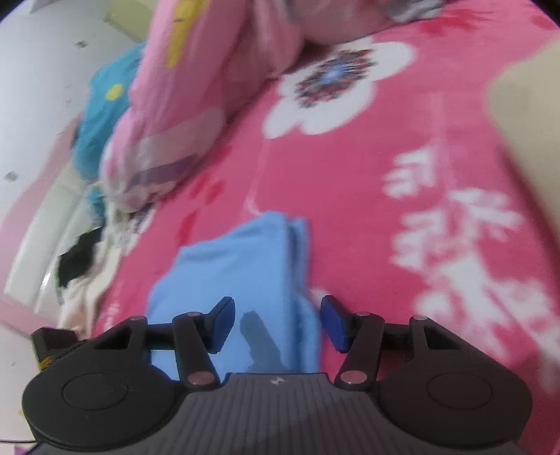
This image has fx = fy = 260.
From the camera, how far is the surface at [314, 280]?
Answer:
168 mm
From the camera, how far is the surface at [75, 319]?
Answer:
479 mm
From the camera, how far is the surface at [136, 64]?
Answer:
598 mm
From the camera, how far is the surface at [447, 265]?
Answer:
111 mm
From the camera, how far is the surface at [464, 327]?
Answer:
92 mm
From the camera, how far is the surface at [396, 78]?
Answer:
213 mm
